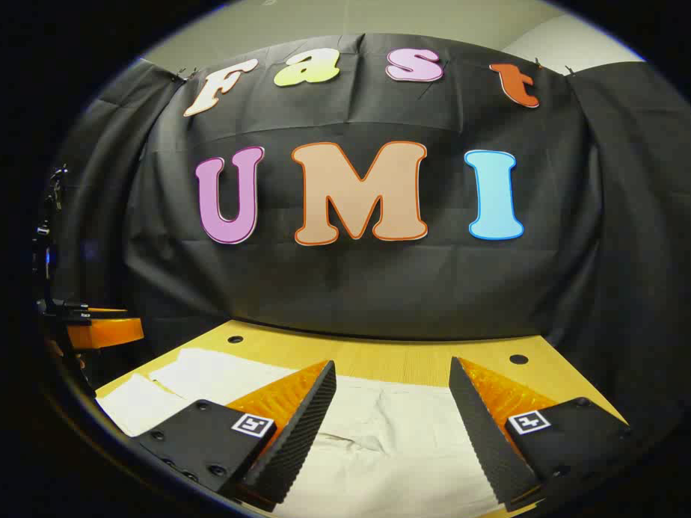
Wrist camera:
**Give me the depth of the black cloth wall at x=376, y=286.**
25.4 in from the camera.

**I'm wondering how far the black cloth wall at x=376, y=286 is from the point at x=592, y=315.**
Around 29.3 in, point to point.

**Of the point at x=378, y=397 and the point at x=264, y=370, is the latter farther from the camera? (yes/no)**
Yes

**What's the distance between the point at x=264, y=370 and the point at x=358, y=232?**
About 18.8 in apart.

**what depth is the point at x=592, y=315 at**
17.7 in, roughly.

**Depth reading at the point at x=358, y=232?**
Somewhere near 24.6 in.

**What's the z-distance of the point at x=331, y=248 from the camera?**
I'd say 25.7 in.

